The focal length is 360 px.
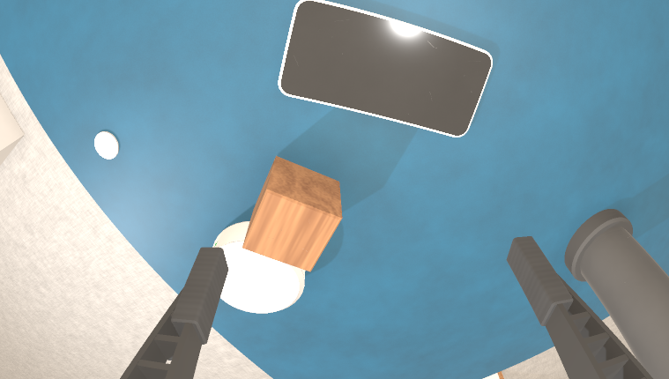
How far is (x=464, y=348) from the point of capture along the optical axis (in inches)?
15.94

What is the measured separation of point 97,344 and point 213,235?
182.6 cm

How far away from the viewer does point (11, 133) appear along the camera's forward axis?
33.44 inches

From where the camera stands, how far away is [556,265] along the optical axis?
0.340 m

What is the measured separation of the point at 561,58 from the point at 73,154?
0.419m

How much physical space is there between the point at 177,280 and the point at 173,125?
6.56 inches

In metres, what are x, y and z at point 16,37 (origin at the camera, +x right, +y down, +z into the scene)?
(-0.275, -0.128, 0.201)

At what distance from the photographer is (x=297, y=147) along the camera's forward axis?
0.866 ft

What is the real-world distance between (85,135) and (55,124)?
0.037 meters

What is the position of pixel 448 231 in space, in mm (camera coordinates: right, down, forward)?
(102, 38, 307)

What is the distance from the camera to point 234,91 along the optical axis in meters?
0.241

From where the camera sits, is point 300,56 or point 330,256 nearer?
point 300,56

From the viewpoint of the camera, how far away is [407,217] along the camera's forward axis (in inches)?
11.74

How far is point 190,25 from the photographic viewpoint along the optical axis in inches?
8.46

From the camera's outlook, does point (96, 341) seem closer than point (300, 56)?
No

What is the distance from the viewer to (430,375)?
435 millimetres

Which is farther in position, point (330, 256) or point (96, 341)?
point (96, 341)
